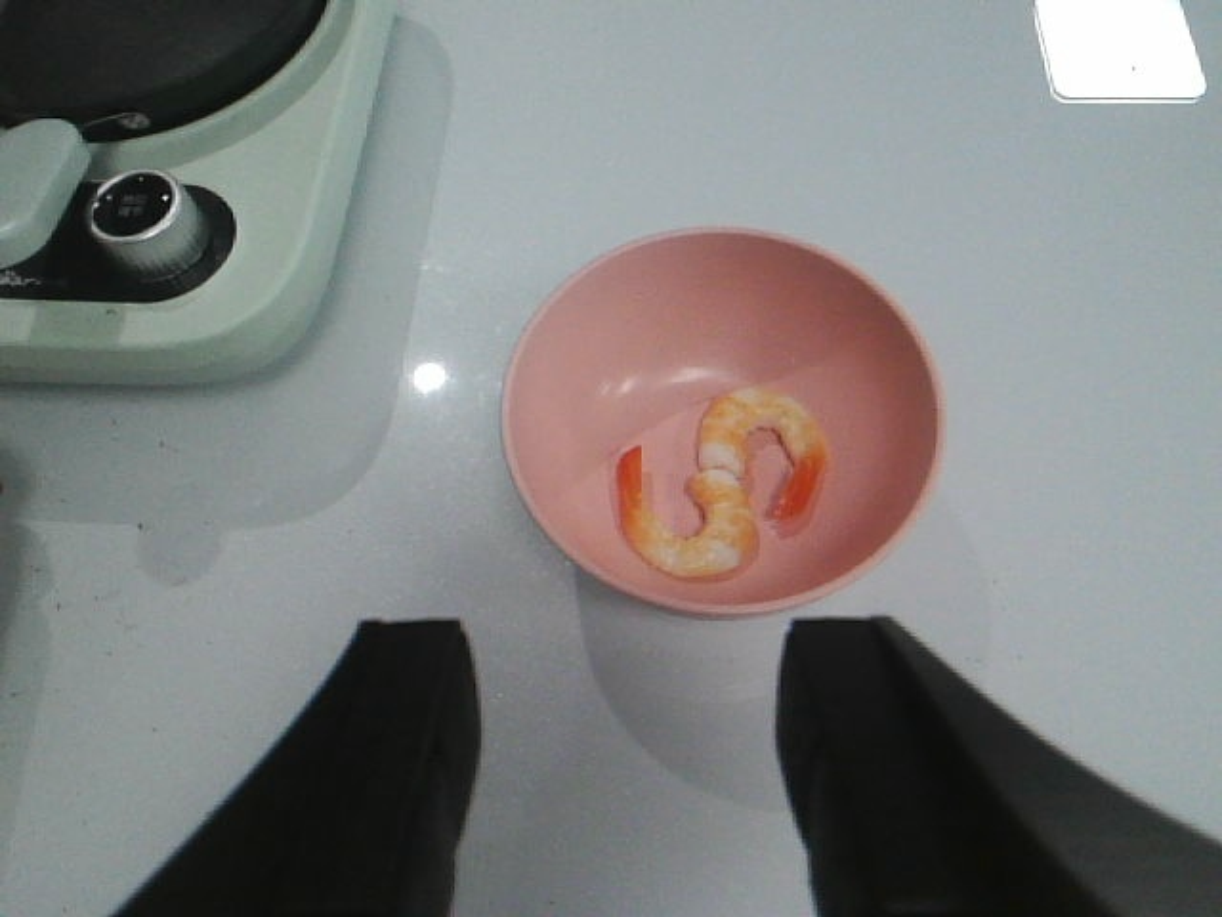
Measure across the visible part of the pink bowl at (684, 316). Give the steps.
Real span ≈ 12.7 cm
Edges: (530, 325), (911, 515)
Apparent span = √((911 − 530)² + (515 − 325)²) = 426 px
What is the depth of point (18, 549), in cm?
34.3
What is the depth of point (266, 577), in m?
0.331
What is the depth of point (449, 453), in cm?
35.0
